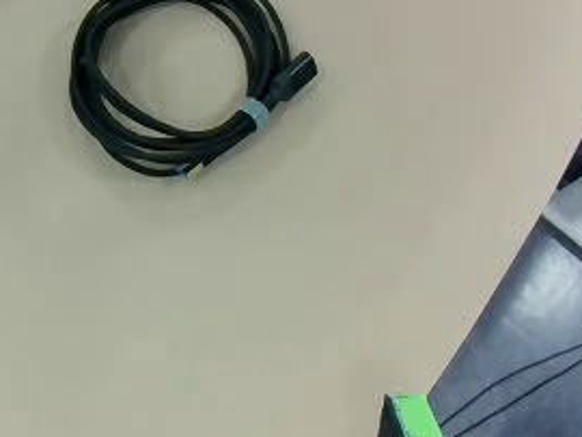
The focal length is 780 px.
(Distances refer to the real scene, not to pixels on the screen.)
Q: How much distance lies between the spot at [248, 302] and the spot at [445, 149], point to point? Tell me briefly.
A: ~16 cm
Q: depth of the spot at [425, 382]
Tell me briefly.
A: I'd say 45 cm.
Q: What's the depth of the spot at [248, 302] in this frame? Tell me briefly.
A: Close to 45 cm.
Q: From this vantage point, how far off is the spot at [16, 7]? Tell me briefly.
A: Close to 47 cm.
